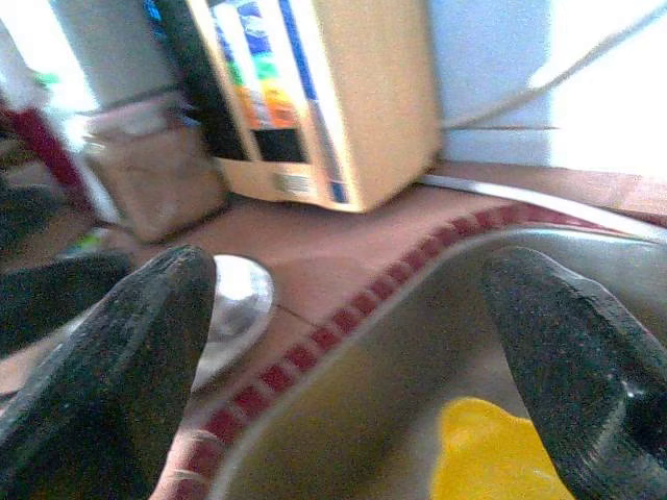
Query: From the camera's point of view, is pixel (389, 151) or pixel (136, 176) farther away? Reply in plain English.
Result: I'd go with pixel (136, 176).
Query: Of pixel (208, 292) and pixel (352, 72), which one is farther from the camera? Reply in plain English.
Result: Pixel (352, 72) is further away.
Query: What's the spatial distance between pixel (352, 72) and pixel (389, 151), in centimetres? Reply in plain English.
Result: That's roughly 7.4cm.
